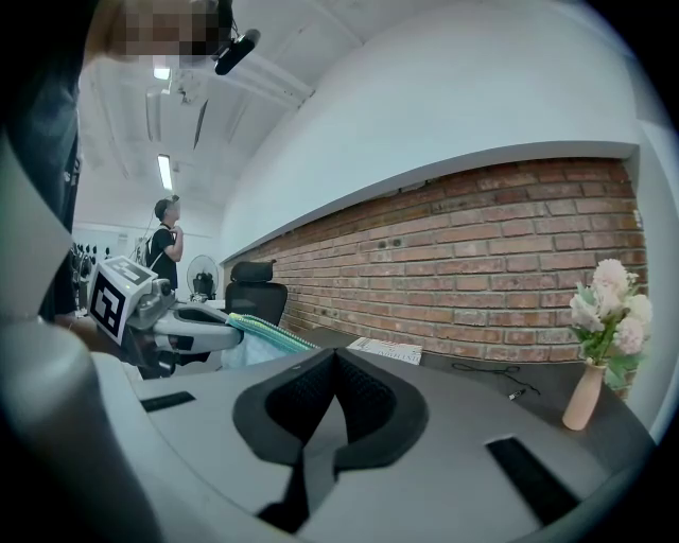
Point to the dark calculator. not in frame
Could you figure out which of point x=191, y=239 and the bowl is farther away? not in view
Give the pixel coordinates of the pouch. x=259, y=335
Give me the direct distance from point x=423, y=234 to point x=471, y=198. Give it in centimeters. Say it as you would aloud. twenty-three centimetres
